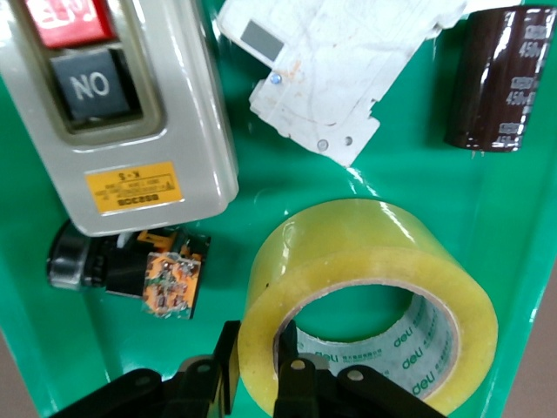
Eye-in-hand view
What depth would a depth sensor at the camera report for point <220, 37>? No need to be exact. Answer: The depth is 14 centimeters.
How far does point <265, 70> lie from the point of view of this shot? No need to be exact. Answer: It's about 14 centimeters away.
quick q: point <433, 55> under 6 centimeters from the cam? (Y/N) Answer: N
